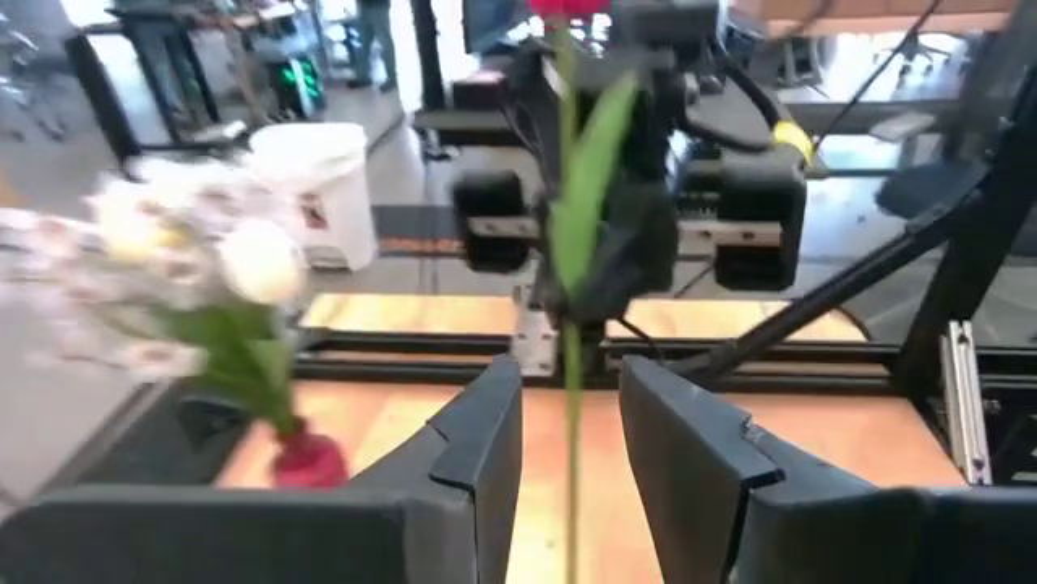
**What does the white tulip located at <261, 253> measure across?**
4.6 centimetres

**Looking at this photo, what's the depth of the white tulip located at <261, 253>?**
28.3 centimetres

